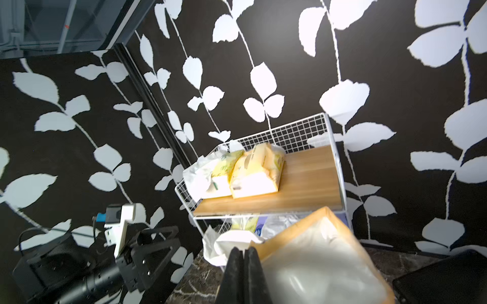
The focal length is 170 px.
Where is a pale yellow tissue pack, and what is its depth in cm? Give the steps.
Position in the image: (257, 170)
Opposite edges: (252, 195), (263, 143)
Apparent size = sqrt((263 - 252)^2 + (195 - 143)^2) = 53 px
Actual size ≈ 10.5 cm
Distance = focal length * actual size / apparent size = 170 * 10.5 / 53 = 33.7 cm
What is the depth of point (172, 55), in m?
0.62
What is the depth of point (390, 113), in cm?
39.0
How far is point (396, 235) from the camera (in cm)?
53.0
